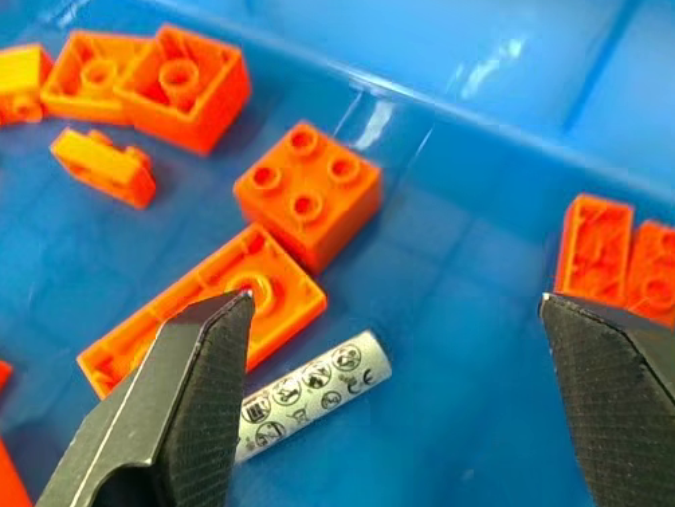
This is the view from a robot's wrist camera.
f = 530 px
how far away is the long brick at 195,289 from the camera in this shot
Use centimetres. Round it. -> About 15 centimetres.
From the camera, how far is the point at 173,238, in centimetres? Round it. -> 17 centimetres, roughly.
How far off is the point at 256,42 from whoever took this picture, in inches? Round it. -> Close to 8 inches.
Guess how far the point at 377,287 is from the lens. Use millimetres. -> Its depth is about 158 millimetres.
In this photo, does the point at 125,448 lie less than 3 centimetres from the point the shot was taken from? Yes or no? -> No.
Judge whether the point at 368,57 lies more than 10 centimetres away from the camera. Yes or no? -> Yes.
